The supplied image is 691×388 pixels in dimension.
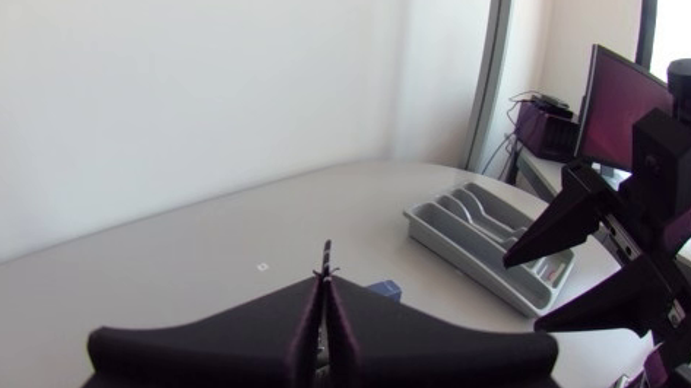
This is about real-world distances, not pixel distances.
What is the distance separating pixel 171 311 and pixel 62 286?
0.806 feet

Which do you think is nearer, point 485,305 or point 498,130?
point 485,305

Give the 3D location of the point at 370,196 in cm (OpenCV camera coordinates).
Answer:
(6.3, 0.5, 83.4)

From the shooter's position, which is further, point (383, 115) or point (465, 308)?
point (383, 115)

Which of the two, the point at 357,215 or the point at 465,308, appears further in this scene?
the point at 357,215

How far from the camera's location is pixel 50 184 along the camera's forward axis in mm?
468

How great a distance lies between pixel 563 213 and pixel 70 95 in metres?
0.725

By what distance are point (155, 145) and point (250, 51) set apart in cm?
28.9

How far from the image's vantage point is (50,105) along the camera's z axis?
415 millimetres

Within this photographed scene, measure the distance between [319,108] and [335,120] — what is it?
0.072 meters

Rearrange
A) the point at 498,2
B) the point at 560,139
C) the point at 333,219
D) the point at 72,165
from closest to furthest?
the point at 72,165 → the point at 333,219 → the point at 498,2 → the point at 560,139

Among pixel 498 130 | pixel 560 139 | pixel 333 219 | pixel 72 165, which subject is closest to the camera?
pixel 72 165

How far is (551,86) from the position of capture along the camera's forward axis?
1818 mm

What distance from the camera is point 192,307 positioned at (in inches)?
18.35

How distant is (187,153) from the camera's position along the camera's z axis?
2.195ft

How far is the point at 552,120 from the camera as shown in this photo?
117.4 centimetres

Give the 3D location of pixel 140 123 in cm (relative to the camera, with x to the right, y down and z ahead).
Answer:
(-41.0, -14.5, 56.7)

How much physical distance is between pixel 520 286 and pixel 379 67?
2.306ft

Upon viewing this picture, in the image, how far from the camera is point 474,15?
1.117 m

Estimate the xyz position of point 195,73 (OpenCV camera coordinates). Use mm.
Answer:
(-306, -250, 600)

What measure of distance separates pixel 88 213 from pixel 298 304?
0.718 metres

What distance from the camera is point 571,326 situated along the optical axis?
0.143 metres

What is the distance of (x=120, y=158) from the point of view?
0.564 m
